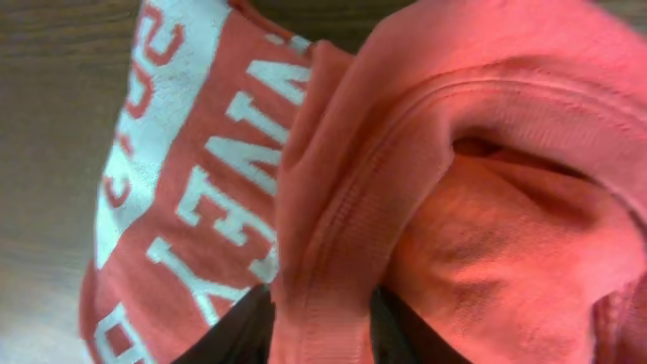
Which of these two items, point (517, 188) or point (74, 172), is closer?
point (517, 188)

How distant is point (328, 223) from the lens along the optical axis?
0.081m

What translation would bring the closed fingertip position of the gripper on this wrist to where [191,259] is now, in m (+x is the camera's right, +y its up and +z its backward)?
(-0.045, 0.008, -0.019)

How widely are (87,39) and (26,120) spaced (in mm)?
90

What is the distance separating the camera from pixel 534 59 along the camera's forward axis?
8.6cm

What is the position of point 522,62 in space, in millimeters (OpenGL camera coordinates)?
(54, 32, -87)

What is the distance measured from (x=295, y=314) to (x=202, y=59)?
0.290ft

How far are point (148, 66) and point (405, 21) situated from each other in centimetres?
9.1

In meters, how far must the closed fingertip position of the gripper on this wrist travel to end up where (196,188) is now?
0.057

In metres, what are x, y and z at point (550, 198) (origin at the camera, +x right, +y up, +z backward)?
(0.061, -0.005, -0.087)

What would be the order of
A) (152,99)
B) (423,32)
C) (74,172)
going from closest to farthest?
1. (423,32)
2. (152,99)
3. (74,172)

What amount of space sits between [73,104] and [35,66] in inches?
1.41

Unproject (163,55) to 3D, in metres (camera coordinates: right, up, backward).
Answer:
(-0.056, 0.045, -0.116)

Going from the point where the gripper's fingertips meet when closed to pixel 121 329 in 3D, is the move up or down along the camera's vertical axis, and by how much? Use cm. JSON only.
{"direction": "down", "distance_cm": 2.2}

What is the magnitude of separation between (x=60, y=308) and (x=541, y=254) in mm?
356

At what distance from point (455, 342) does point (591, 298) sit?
0.135 ft

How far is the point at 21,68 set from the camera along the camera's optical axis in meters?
0.212

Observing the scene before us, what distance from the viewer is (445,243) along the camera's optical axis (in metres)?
0.085

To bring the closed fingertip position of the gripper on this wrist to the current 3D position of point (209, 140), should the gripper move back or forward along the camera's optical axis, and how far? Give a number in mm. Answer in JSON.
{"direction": "forward", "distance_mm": 18}

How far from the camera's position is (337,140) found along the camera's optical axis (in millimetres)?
80

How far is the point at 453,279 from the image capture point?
0.277ft

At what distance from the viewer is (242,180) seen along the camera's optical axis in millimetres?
109

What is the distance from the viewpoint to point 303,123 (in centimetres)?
9.0

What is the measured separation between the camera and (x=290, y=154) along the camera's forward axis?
0.294ft

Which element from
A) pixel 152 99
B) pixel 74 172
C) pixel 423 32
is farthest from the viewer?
pixel 74 172

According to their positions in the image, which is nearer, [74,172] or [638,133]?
[638,133]

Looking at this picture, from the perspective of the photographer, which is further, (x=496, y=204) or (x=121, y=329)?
(x=121, y=329)
